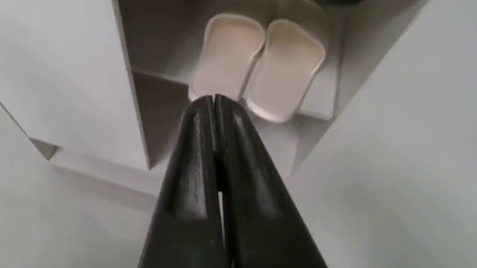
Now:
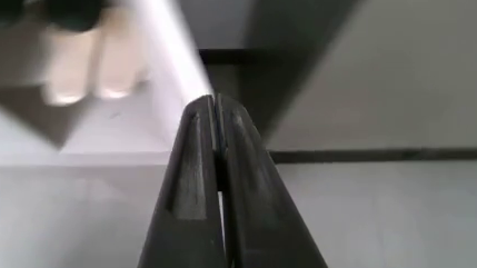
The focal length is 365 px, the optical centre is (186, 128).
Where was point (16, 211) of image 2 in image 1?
[76, 219]
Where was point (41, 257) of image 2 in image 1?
out of view
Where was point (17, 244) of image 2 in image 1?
[66, 256]
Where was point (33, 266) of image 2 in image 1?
out of view
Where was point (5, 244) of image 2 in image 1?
[53, 251]
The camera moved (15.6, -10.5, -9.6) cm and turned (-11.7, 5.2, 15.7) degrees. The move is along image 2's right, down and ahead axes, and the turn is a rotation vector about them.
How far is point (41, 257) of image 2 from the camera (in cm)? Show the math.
In image 1: out of view, so can't triangulate
Depth ~ 90.6 cm
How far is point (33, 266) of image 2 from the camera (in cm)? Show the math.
In image 1: out of view, so can't triangulate
Depth ~ 90.4 cm
